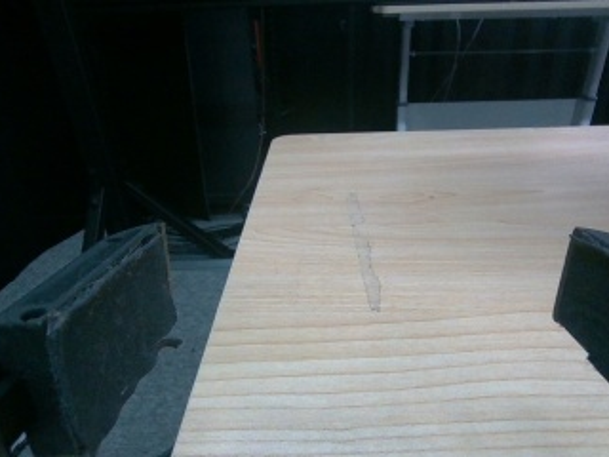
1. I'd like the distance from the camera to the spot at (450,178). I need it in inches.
Approximately 14.1 inches.
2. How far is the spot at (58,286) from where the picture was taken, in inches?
Around 2.7 inches.
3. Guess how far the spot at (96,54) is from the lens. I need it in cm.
Approximately 113.4 centimetres.
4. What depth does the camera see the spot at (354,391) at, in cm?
That's 16.7 centimetres.
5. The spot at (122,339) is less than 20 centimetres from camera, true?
Yep.
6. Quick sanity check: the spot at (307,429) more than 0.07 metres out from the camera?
Yep.
